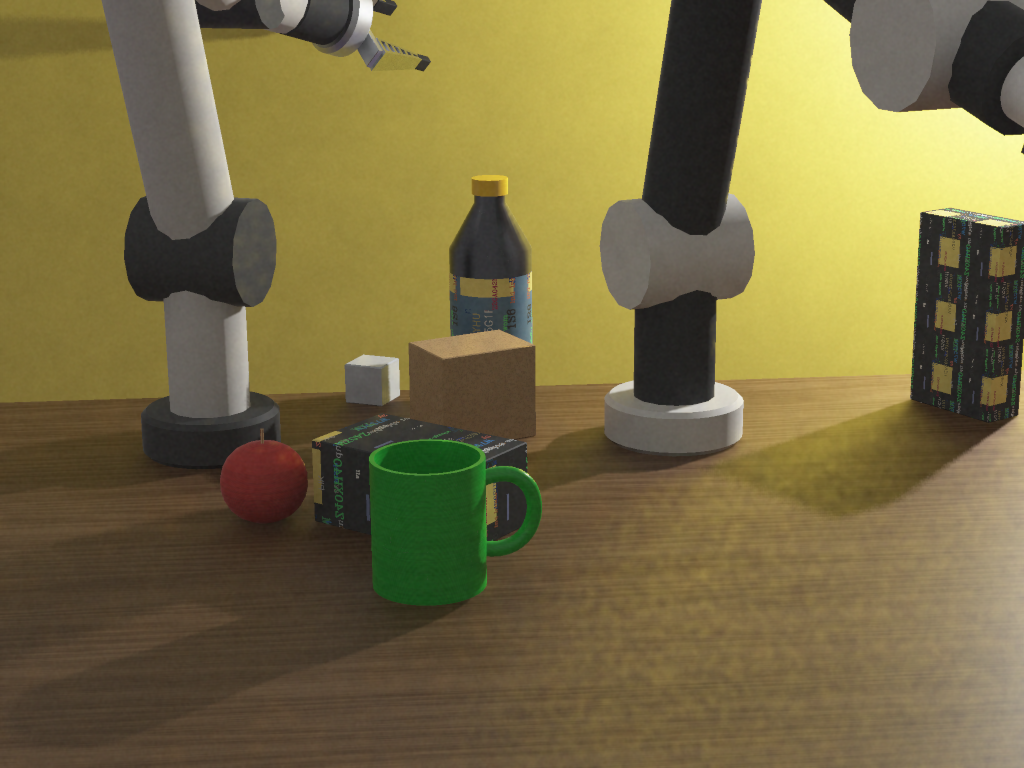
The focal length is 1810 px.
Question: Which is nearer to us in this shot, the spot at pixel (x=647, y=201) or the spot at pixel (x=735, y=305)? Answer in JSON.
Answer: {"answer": "spot at pixel (x=647, y=201)"}

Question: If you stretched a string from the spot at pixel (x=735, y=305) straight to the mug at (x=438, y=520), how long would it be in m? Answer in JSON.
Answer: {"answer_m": 0.92}

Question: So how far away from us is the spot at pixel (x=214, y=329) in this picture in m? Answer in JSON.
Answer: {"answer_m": 1.36}

